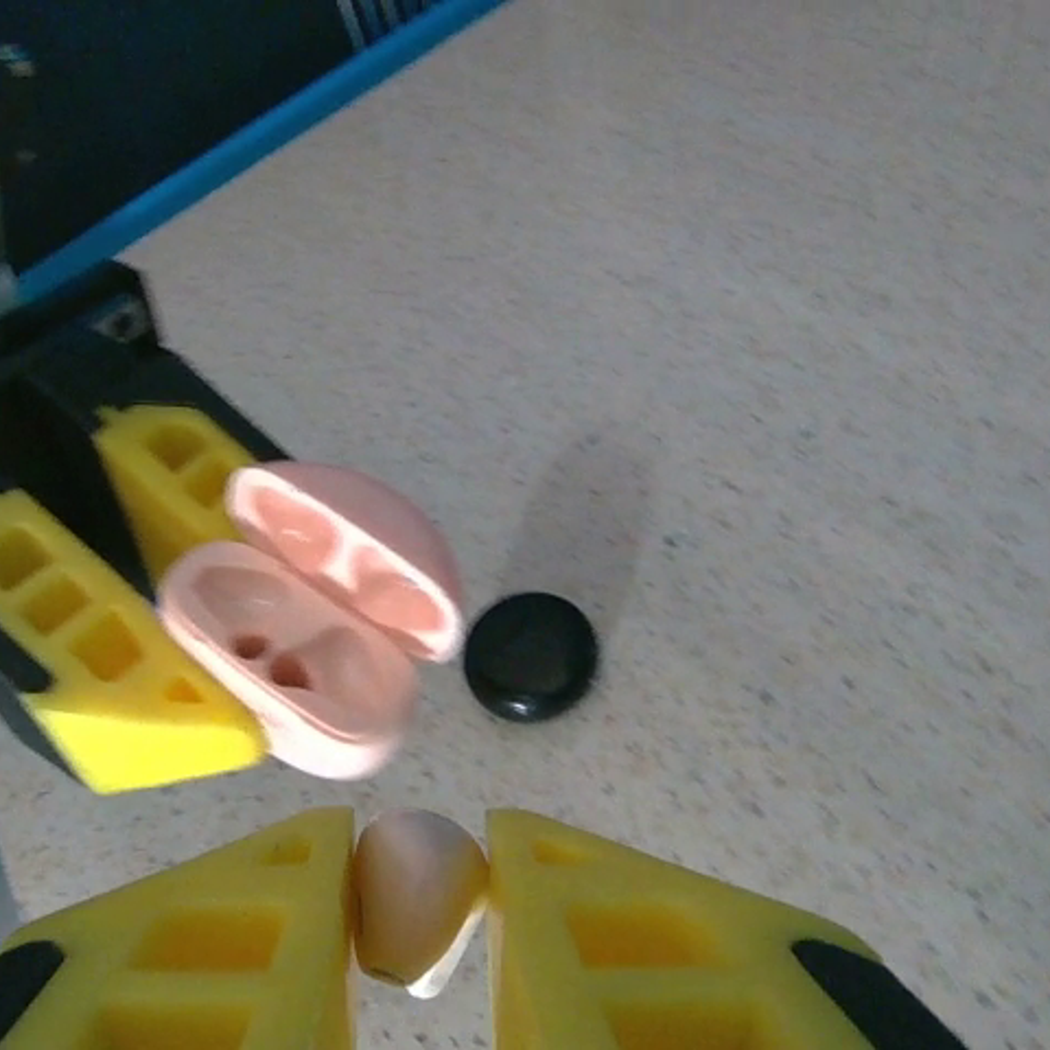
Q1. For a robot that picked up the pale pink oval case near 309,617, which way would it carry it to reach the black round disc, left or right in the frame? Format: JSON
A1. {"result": "right"}

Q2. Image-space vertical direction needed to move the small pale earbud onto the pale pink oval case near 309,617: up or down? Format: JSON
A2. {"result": "up"}

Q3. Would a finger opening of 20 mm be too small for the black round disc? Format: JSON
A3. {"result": true}

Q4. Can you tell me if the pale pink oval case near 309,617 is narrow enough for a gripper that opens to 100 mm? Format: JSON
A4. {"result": true}

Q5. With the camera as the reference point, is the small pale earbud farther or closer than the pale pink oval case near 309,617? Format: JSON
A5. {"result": "closer"}

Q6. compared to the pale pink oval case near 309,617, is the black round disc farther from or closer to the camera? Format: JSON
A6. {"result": "farther"}

